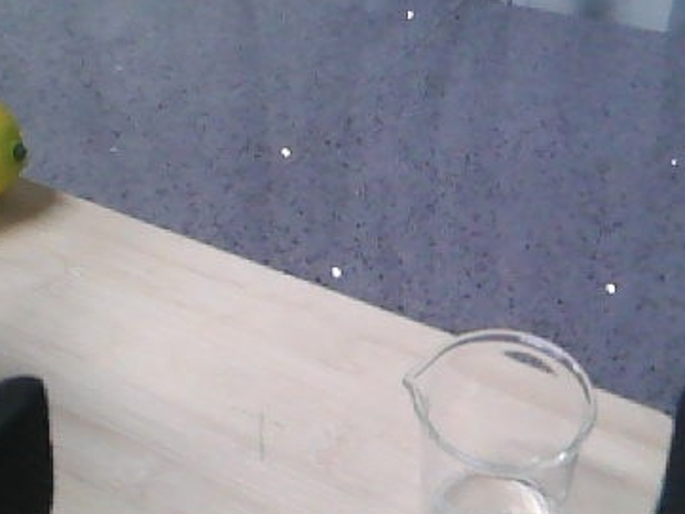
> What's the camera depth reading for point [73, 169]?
0.490 m.
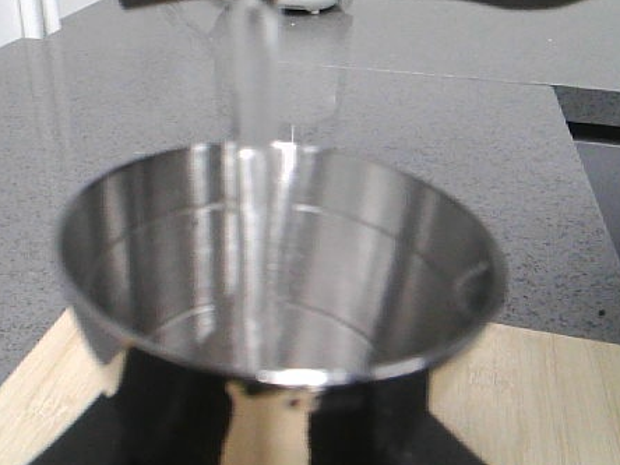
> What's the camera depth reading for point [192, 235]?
0.102 m.
